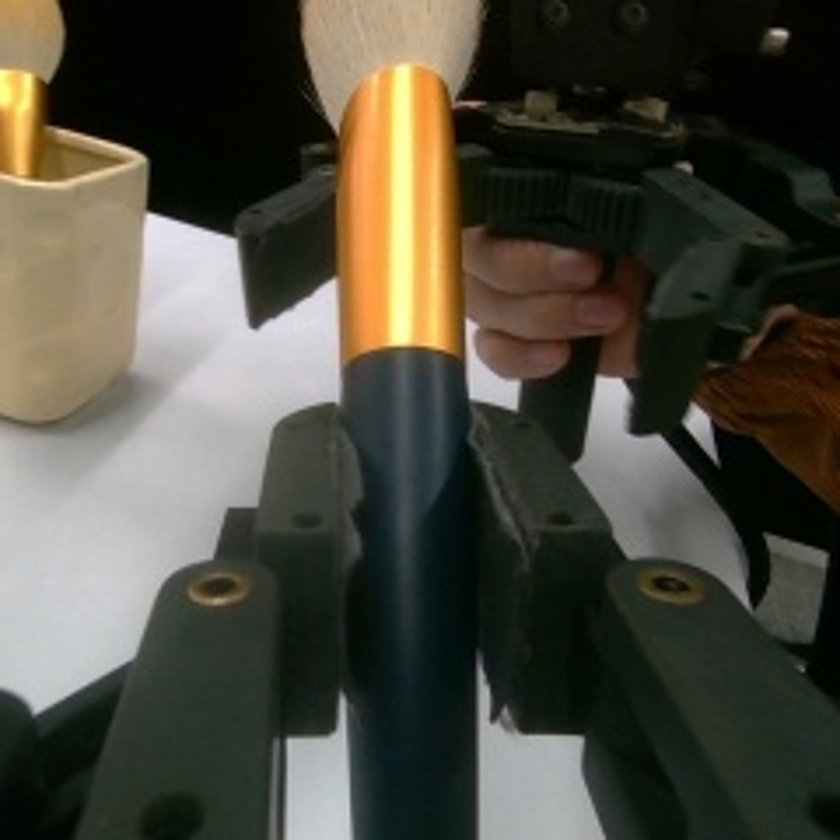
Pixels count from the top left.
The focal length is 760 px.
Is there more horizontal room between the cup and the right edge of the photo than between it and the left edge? Yes
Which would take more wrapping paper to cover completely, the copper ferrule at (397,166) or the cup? The cup
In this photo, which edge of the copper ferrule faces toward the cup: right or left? Left
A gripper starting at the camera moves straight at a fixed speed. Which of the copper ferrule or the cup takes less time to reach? The copper ferrule
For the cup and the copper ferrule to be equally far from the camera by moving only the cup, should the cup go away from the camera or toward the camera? Toward the camera
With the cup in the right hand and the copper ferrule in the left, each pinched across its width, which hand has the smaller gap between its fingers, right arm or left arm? Left arm
